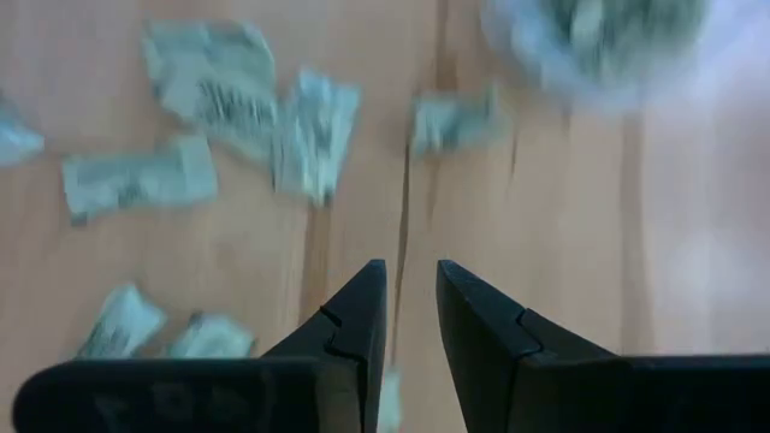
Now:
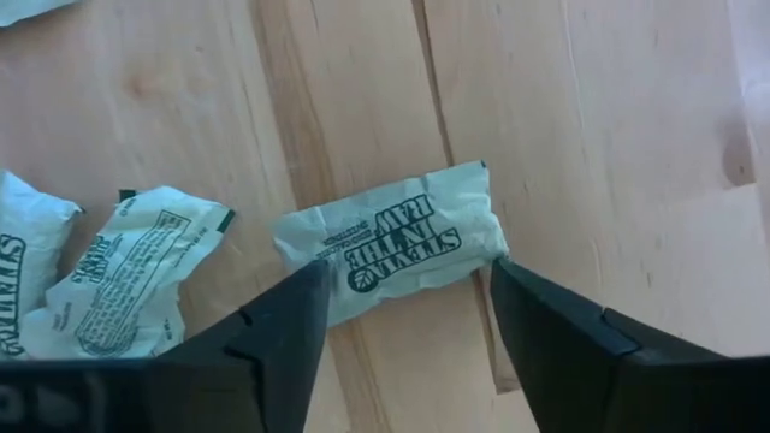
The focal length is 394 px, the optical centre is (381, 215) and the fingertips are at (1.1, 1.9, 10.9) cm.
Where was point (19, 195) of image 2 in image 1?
[134, 304]
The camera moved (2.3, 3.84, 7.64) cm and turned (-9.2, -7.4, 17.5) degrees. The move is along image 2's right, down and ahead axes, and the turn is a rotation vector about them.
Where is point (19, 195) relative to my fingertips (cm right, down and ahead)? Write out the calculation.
Match in image 1: (134, 304)
Lens distortion: small
Corrected for the turn = (134, 304) rotated by (9.2, 7.4, -17.5) degrees = (231, 292)
Parallax in x = 231 - 19 = 212 px
Pixels from centre = 231 - 381 = -150 px
Depth = (focal length * move right - pixels from centre * move ahead) / parallax = (394 * 2.3 - (-150) * 7.64) / 212 = (906.2 - (-1146)) / 212 = 2052.2 / 212 = 9.7 cm
Right of the camera ≈ -9.1 cm
Down from the camera ≈ -0.5 cm
From the fingertips = (right, down, depth) - fingertips = (-9.1, -0.5, 9.7) - (1.1, 1.9, 10.9) = (-10.2, -2.4, -1.2) cm
Between the fingers? no
